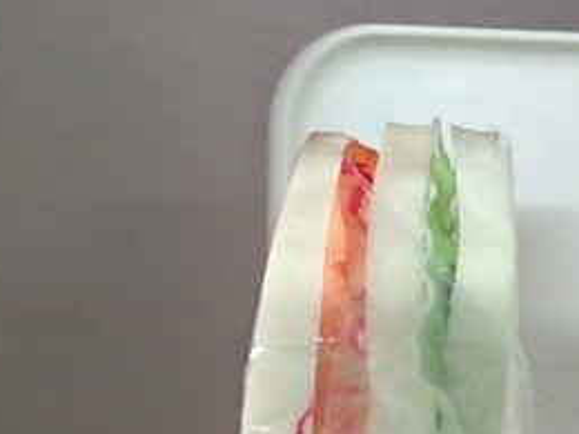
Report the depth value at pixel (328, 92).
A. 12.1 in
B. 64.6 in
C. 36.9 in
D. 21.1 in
A
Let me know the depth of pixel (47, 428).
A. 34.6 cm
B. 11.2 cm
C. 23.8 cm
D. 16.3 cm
A
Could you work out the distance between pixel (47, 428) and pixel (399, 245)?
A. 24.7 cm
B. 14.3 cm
A
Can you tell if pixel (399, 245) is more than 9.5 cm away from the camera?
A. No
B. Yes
B
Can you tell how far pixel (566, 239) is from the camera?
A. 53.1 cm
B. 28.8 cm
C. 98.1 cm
B
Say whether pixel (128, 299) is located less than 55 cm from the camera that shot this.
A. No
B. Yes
B
